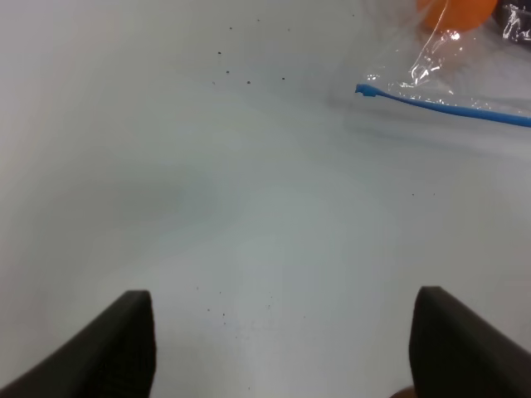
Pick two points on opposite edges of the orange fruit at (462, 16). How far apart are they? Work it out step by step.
Actual size ≈ 6.3 cm
Edges: (423, 16), (489, 16)
Size in pixels = 489 − 423 = 66 px
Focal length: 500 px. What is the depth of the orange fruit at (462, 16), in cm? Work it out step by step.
Distance = focal length × actual size ÷ size in pixels = 500 × 6.3 ÷ 66 = 47.7 cm
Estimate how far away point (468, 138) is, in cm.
44.6
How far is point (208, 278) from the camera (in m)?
0.35
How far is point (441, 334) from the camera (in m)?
0.10
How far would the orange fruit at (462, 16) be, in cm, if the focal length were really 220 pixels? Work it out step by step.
Distance = focal length × actual size ÷ size in pixels = 220 × 6.3 ÷ 66 = 21.0 cm
